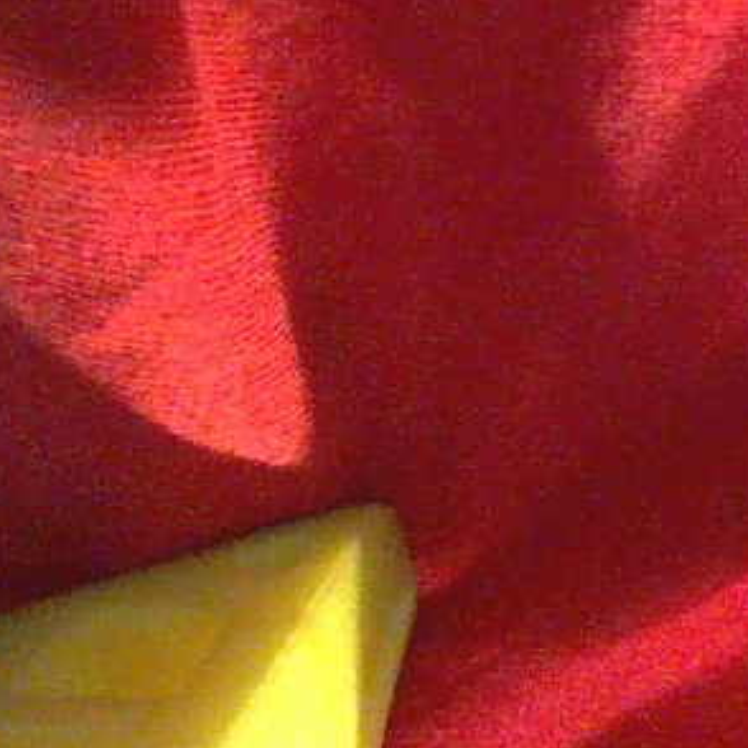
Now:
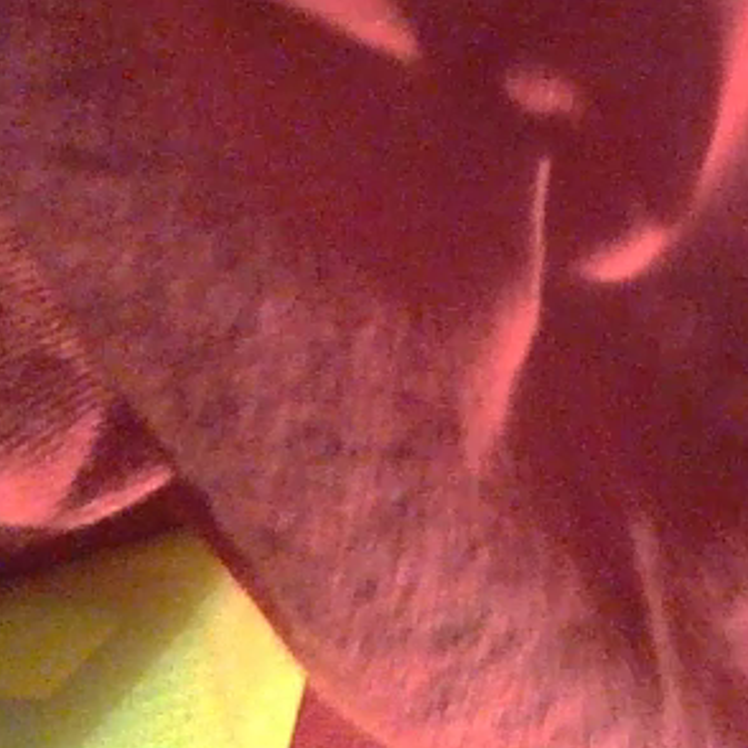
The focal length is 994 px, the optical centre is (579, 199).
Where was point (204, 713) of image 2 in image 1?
on the gripper
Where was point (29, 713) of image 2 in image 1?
on the gripper
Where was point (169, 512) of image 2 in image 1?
on the gripper
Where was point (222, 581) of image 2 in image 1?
on the gripper
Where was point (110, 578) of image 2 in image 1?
on the gripper
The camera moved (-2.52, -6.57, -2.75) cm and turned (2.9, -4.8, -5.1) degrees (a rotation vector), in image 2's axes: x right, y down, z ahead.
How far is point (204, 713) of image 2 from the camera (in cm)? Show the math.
Match in image 1: it moves with the camera, so can't triangulate
Depth ≈ 7.1 cm
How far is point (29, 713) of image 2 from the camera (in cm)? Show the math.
Match in image 1: it moves with the camera, so can't triangulate
Depth ≈ 5.9 cm
